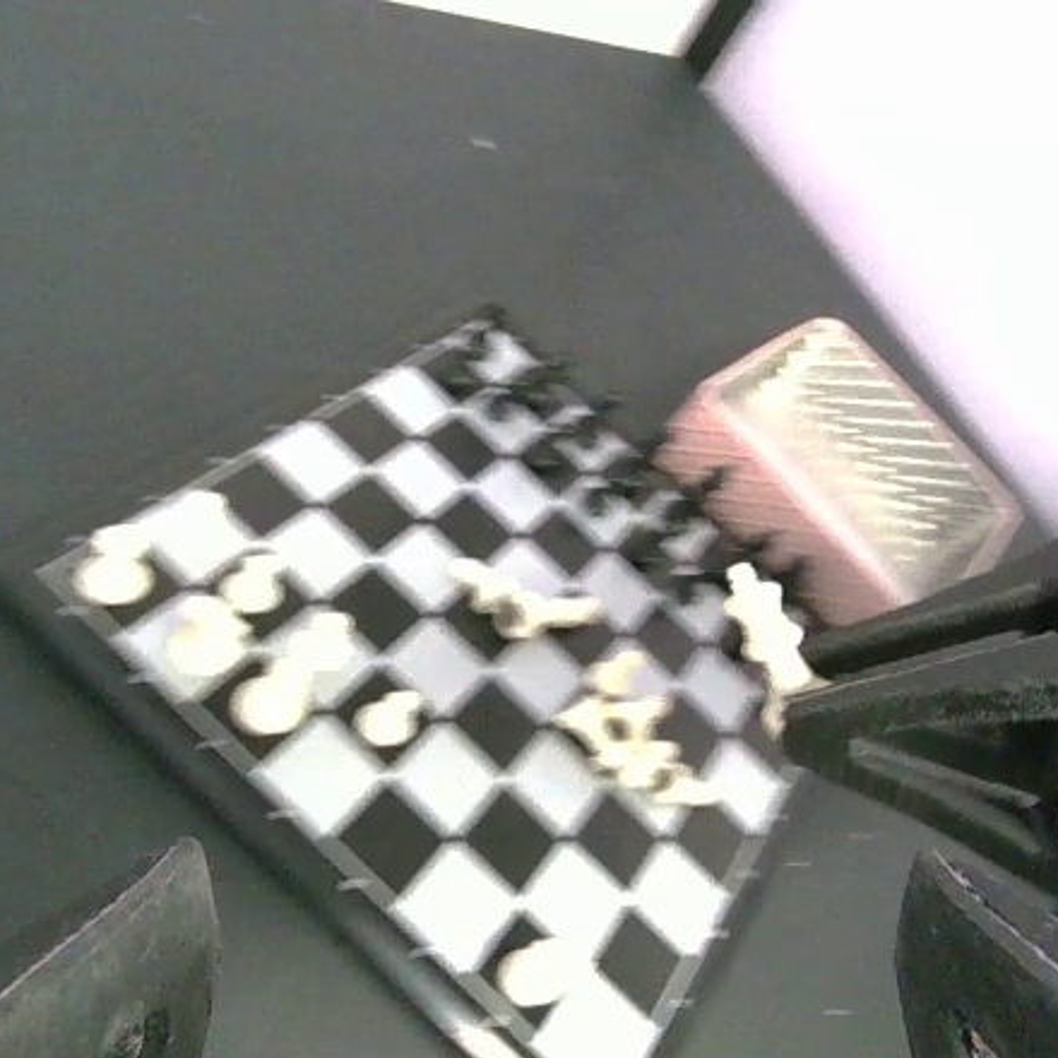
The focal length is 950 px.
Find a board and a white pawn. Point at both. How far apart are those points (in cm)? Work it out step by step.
Board: at (450, 847), depth: about 32.2 cm
White pawn: at (114, 575), depth: about 31.1 cm
Offset across the image: about 14.4 cm
Depth offset = 32.2 - 31.1 = 1.1 cm
Distance = sqrt(offset across the image^2 + depth offset^2) = sqrt(14.4^2 + 1.1^2) = 14.4 cm
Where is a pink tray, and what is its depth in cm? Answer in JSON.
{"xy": [869, 491], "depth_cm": 60.7}
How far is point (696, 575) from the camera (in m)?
0.444
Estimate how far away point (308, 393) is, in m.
0.399
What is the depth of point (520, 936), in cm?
31.7
